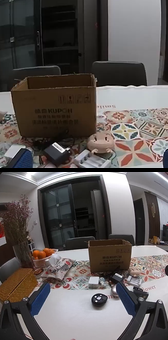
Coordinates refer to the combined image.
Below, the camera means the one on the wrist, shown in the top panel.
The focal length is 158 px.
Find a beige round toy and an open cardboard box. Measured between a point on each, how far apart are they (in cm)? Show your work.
Beige round toy: at (101, 144), depth ≈ 36.3 cm
Open cardboard box: at (55, 111), depth ≈ 39.9 cm
Difference across the image ≈ 14.1 cm
Depth difference = 39.9 - 36.3 = 3.6 cm
Straight-line distance = √(difference across the image² + depth difference²) = √(14.1² + 3.6²) = 14.6 cm
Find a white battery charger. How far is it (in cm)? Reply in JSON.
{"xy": [92, 163], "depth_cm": 34.2}
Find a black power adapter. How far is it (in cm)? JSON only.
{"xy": [57, 153], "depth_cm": 34.2}
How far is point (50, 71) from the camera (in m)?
0.90
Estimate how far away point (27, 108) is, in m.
0.39
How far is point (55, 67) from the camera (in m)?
0.90
